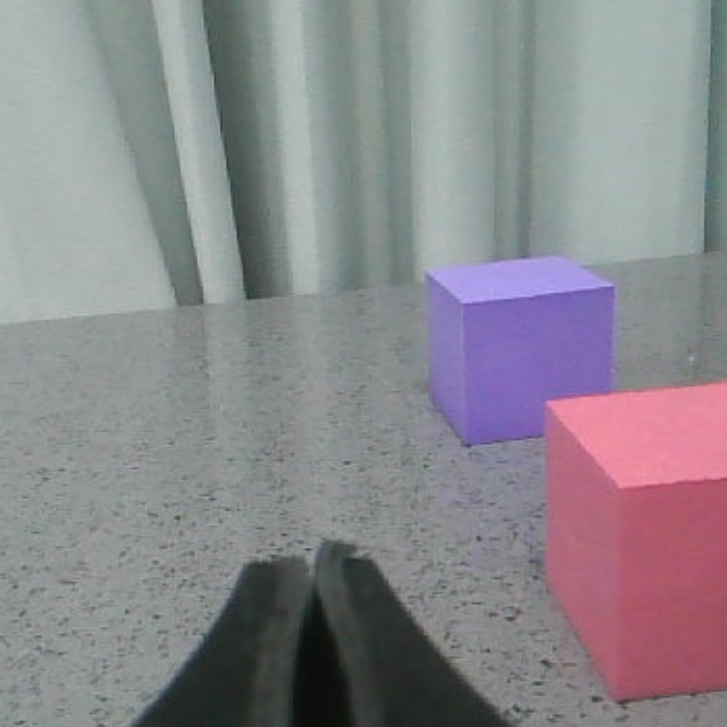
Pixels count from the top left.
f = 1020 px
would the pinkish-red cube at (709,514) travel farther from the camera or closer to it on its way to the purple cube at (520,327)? farther
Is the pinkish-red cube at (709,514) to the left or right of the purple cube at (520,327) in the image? right
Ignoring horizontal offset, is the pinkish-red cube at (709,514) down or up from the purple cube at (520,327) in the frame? down
